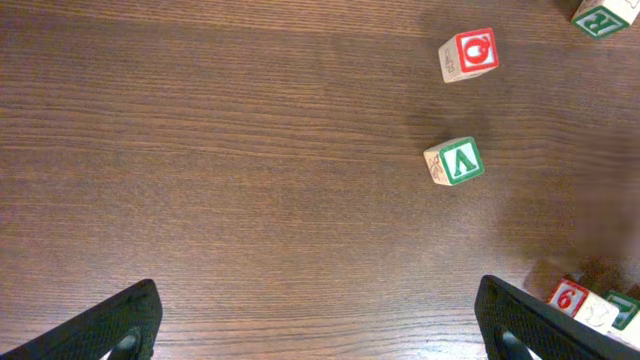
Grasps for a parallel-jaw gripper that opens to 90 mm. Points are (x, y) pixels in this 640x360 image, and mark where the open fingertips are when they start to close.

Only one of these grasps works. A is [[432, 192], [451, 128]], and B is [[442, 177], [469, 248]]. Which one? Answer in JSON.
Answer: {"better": "A", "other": "finger_hits_object"}

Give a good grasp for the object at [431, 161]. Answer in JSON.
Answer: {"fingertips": [[406, 177], [486, 142]]}

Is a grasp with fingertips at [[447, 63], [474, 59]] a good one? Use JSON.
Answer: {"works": false, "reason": "too_narrow"}

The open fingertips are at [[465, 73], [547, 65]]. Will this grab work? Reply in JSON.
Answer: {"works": false, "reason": "finger_hits_object"}

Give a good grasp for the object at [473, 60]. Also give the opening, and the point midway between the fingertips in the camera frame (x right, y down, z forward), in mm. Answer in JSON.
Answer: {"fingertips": [[419, 67], [501, 52]], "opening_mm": 72, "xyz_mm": [116, -100, 267]}

